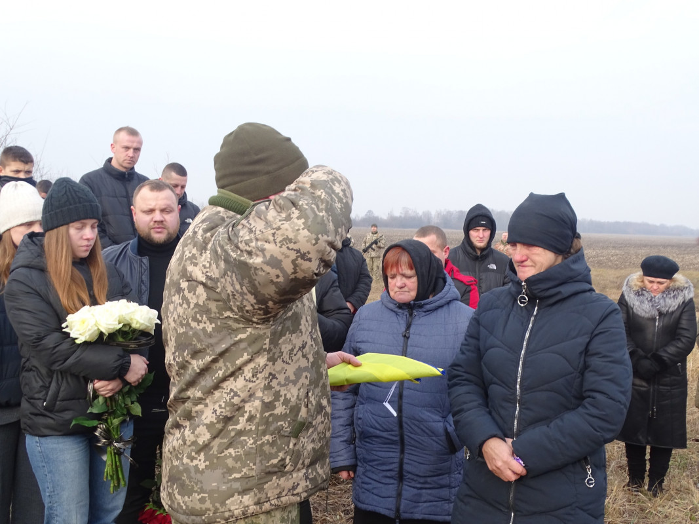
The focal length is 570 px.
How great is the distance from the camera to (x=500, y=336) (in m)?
2.58

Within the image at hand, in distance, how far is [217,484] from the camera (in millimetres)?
1928

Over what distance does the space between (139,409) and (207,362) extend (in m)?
1.30

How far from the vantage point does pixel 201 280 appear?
184 centimetres

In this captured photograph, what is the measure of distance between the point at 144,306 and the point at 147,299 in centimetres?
64

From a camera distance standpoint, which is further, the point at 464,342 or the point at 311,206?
the point at 464,342

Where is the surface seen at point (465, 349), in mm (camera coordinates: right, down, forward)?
(554, 418, 2746)

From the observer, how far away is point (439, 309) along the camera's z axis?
319 centimetres

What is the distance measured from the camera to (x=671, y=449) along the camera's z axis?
493 cm

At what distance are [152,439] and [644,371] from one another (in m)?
3.99

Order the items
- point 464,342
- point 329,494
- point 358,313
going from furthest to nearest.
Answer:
point 329,494, point 358,313, point 464,342

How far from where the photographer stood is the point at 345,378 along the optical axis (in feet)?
8.46

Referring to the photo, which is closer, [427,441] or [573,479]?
[573,479]

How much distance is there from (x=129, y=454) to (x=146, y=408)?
297 mm

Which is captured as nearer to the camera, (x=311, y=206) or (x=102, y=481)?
(x=311, y=206)

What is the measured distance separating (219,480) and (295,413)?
331mm

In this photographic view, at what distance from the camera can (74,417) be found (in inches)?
112

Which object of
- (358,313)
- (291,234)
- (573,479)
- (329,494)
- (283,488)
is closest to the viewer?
(291,234)

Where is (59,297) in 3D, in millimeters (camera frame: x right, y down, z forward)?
(-1457, 180, 2893)

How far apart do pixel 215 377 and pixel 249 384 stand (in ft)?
0.38

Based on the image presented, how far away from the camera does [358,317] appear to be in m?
3.34

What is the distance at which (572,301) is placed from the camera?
247 cm

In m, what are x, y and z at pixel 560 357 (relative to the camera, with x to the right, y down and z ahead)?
(0.88, 0.40, 2.39)
